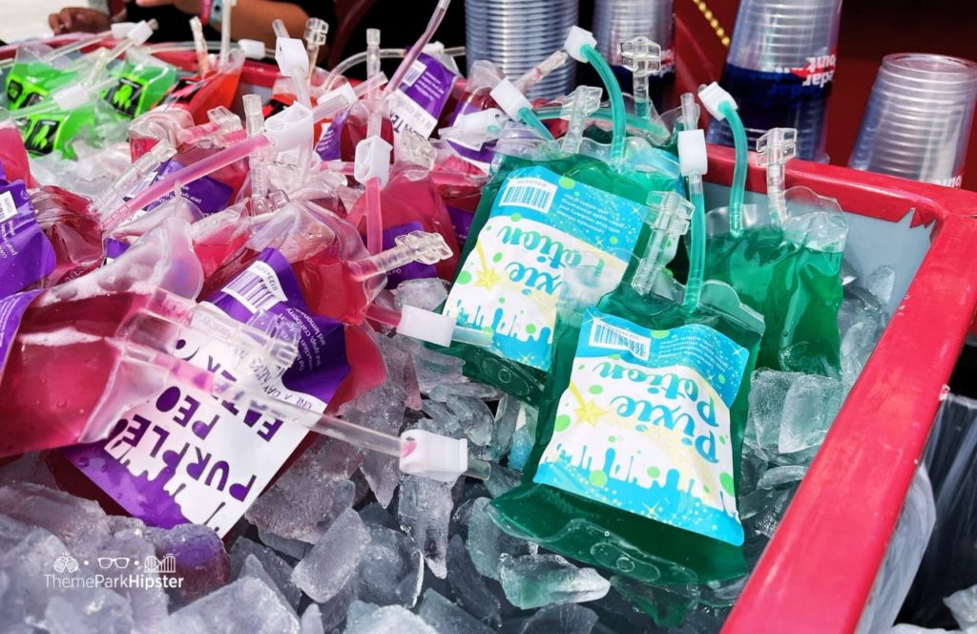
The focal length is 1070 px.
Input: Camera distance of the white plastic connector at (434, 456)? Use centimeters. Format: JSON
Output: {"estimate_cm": 44.0}
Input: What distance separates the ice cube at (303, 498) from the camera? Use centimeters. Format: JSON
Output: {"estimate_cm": 47.1}
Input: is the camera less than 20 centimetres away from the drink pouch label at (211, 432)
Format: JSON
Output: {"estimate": false}
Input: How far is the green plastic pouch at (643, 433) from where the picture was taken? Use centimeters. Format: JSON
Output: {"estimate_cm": 44.5}
